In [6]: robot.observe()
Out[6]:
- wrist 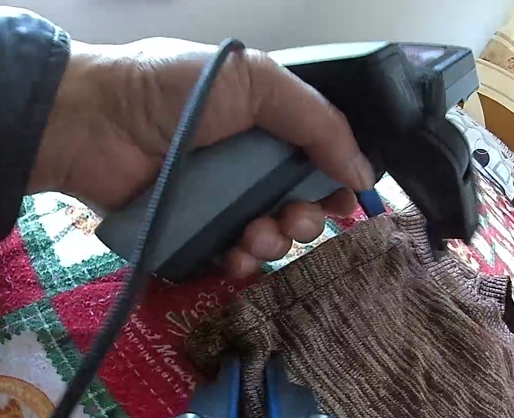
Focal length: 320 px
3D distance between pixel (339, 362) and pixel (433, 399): 0.060 meters.
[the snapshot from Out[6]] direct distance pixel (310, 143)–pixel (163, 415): 0.102 meters.
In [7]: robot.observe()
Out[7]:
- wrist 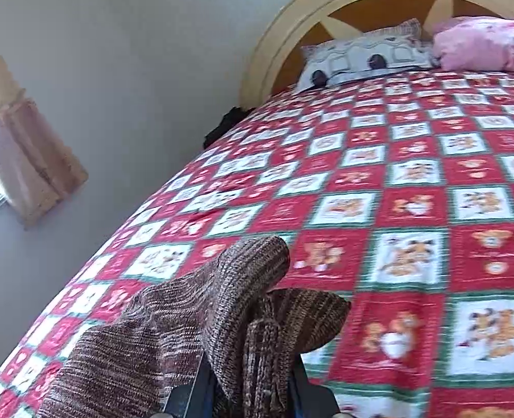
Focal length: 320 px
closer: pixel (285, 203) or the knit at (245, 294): The knit at (245, 294).
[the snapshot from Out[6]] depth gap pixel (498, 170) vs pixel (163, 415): 0.938 meters.
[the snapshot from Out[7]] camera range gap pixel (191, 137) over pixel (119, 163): 0.483 meters.
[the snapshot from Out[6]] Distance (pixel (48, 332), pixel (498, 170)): 1.435 meters.
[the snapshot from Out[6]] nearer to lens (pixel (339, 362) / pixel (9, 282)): Pixel (9, 282).
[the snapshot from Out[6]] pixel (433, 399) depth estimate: 0.120 meters.
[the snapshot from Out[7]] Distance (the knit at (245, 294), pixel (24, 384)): 0.540 meters.
